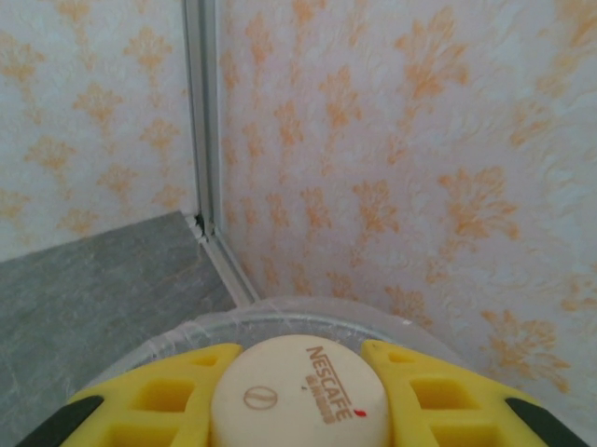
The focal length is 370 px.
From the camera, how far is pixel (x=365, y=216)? Approx. 31.8 cm.
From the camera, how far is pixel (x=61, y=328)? Approx. 47.6 cm.
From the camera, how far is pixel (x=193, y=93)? Approx. 51.0 cm.
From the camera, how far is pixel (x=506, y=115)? Approx. 19.0 cm.
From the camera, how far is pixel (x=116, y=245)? Approx. 58.5 cm.
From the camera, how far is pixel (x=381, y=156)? Approx. 27.8 cm.
